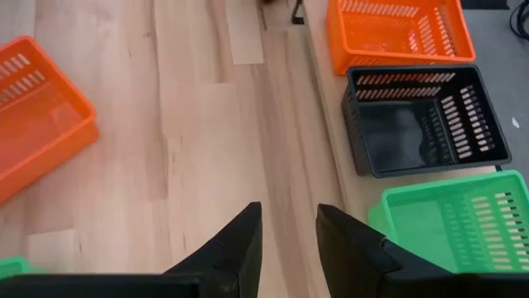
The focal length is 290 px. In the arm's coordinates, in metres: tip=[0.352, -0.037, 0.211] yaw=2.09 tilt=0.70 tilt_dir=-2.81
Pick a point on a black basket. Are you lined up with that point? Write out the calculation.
Black basket: at (421, 120)
Going straight down, the gripper lands at: (243, 245)
Error right in the picture ~ 0.206 m
Error up in the picture ~ 0.143 m
Picture right, in the arm's axes = (cos(yaw), sin(yaw)) = (cos(2.09), sin(2.09)) = (-0.496, 0.868)
Picture up, in the arm's axes = (-sin(yaw), cos(yaw)) = (-0.868, -0.496)
Move = error right * picture right + error up * picture up = 0.206 * (-0.496, 0.868) + 0.143 * (-0.868, -0.496) = (-0.226, 0.108) m
Goal = tip + move = (0.352, -0.037) + (-0.226, 0.108) = (0.126, 0.071) m
Distance to move = sqrt((-0.226)**2 + 0.108**2) = 0.250 m
Lined up (within 0.02 m)? 0.250 >= 0.02, so no
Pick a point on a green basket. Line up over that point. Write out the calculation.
Green basket: at (462, 220)
Going straight down, the gripper lands at: (243, 245)
Error right in the picture ~ 0.238 m
Error up in the picture ~ 0.025 m
Picture right, in the arm's axes = (cos(yaw), sin(yaw)) = (cos(2.09), sin(2.09)) = (-0.496, 0.868)
Picture up, in the arm's axes = (-sin(yaw), cos(yaw)) = (-0.868, -0.496)
Move = error right * picture right + error up * picture up = 0.238 * (-0.496, 0.868) + 0.025 * (-0.868, -0.496) = (-0.140, 0.194) m
Goal = tip + move = (0.352, -0.037) + (-0.140, 0.194) = (0.212, 0.157) m
Distance to move = sqrt((-0.140)**2 + 0.194**2) = 0.239 m
Already lined up (within 0.02 m)? 0.239 >= 0.02, so no
